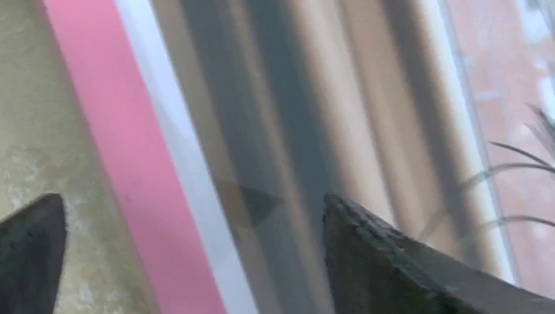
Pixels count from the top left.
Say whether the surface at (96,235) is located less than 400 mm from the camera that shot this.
yes

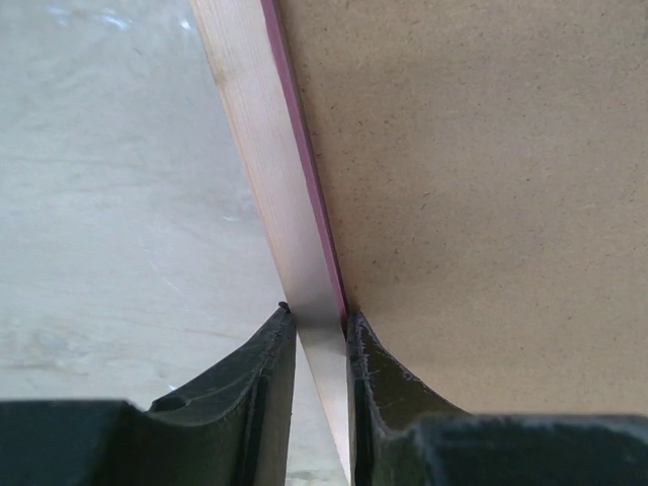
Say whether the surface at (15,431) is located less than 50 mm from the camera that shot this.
yes

